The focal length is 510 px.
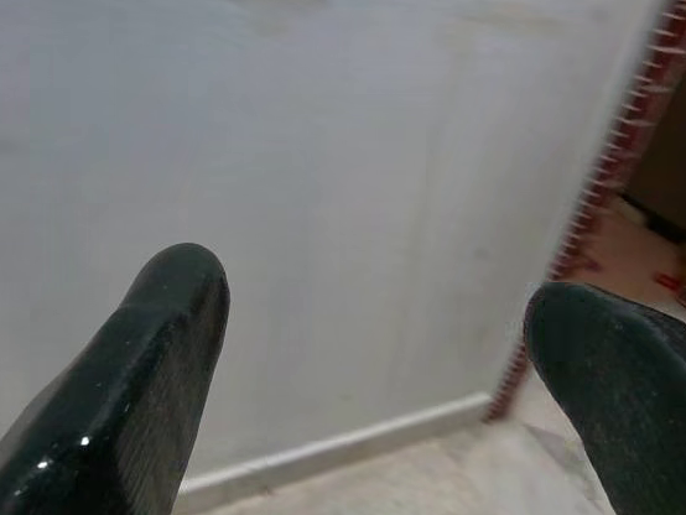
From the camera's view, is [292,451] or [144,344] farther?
[292,451]

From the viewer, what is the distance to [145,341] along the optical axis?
6.8 centimetres

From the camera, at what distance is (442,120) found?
644 millimetres

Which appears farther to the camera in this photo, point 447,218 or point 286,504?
point 286,504

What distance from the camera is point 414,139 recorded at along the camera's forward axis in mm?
642

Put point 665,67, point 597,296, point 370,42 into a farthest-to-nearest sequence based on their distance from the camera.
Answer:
point 665,67 > point 370,42 > point 597,296

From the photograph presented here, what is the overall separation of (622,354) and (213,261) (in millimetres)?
72

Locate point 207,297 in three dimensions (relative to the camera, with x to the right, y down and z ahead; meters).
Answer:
(-0.023, 0.007, 0.088)

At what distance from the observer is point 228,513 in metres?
0.90

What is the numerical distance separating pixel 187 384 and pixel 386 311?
0.74 metres

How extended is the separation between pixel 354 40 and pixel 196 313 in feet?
1.70

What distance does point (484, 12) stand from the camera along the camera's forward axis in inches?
22.79

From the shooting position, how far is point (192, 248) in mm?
100

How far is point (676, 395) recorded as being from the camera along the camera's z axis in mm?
64

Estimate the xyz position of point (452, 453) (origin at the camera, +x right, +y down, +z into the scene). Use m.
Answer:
(0.229, 0.409, 1.045)

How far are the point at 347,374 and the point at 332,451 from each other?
0.19 m

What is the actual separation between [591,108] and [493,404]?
0.64 metres

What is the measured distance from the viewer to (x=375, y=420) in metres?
0.96

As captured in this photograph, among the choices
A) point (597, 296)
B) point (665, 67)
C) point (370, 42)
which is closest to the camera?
point (597, 296)

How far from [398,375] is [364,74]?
1.785ft

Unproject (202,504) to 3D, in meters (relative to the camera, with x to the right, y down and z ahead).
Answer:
(-0.245, 0.432, 0.881)

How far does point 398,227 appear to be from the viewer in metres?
0.72
